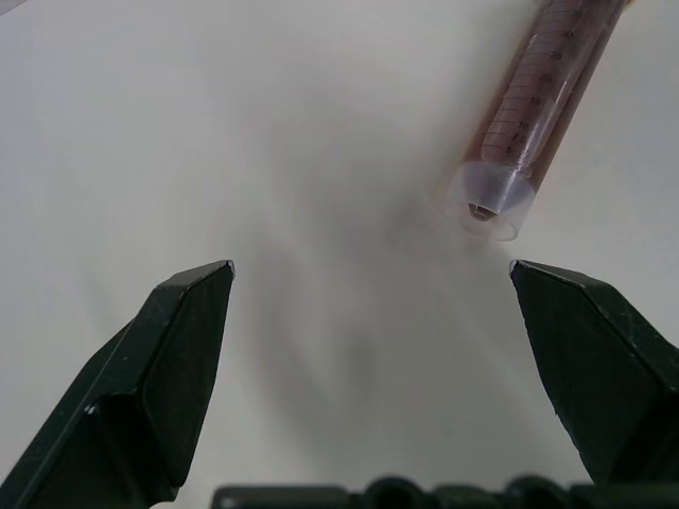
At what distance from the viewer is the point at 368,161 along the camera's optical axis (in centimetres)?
17.0

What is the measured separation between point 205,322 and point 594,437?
0.073 m

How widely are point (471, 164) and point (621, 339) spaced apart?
0.089m

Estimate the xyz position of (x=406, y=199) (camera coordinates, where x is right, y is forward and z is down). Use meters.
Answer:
(0.026, 0.160, -0.021)

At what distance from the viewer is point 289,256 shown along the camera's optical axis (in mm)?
163

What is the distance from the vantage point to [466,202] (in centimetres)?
14.3

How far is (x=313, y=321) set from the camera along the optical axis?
15.3cm

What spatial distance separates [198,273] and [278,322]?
0.233 feet

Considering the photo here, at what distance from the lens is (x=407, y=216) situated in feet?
0.520

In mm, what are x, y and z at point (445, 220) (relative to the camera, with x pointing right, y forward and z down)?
(39, 154, -13)

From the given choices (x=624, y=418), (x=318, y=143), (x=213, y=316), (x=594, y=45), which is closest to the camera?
(x=624, y=418)

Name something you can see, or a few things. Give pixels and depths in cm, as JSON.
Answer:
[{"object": "dark red-brown tube", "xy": [535, 106], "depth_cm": 13.6}]

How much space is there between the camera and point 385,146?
0.556 feet

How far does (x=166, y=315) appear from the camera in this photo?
6.8 cm

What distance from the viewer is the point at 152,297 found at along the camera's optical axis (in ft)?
0.239

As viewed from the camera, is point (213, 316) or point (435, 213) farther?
point (435, 213)

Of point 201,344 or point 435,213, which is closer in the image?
point 201,344

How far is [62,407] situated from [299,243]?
113 millimetres
